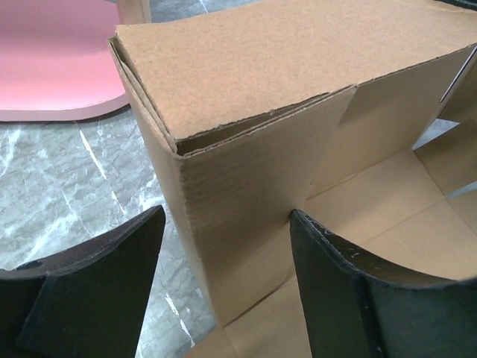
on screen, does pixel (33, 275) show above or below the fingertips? Pixel (33, 275) appears below the fingertips in the camera image.
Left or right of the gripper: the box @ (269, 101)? That's right.
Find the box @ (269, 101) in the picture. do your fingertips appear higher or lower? The fingertips are lower in the picture.
